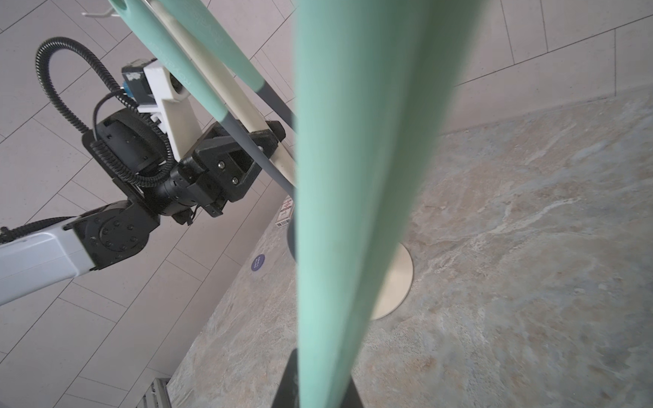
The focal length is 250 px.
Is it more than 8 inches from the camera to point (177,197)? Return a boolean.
True

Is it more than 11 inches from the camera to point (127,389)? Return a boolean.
True

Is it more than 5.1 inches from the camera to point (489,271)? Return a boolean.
True

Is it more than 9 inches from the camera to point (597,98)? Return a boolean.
True

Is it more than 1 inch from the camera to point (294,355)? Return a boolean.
True

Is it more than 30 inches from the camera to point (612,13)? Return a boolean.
False

